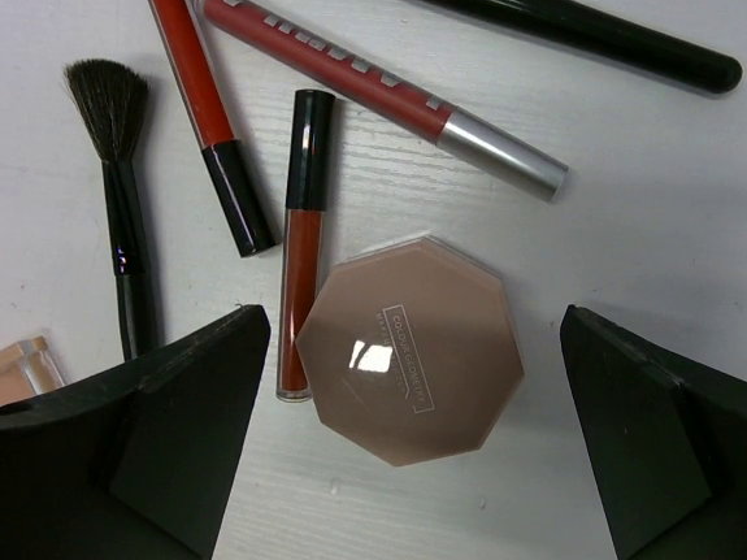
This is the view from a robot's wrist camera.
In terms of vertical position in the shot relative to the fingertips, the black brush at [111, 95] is further up.
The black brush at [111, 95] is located 12.3 cm from the end effector's fingertips.
